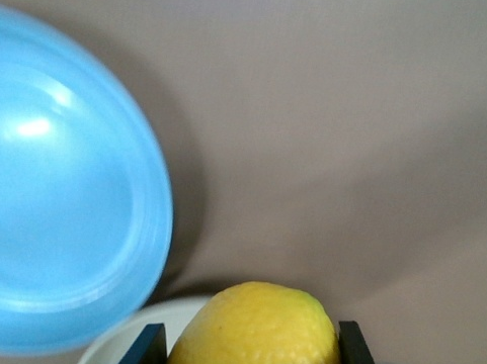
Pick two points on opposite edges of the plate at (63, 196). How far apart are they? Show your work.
Real span ≈ 18.2 cm
Edges: (61, 34), (61, 350)
Span in the image = 350 − 34 = 316 px
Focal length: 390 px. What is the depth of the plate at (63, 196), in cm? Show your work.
Distance from the camera = focal length × real span / span in the image = 390 × 18.2 / 316 = 22.5 cm
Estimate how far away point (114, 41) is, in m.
0.21
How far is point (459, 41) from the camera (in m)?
0.21
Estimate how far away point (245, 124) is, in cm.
22.3
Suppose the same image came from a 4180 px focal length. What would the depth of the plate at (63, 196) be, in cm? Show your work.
Distance from the camera = focal length × real span / span in the image = 4180 × 18.2 / 316 = 240.7 cm
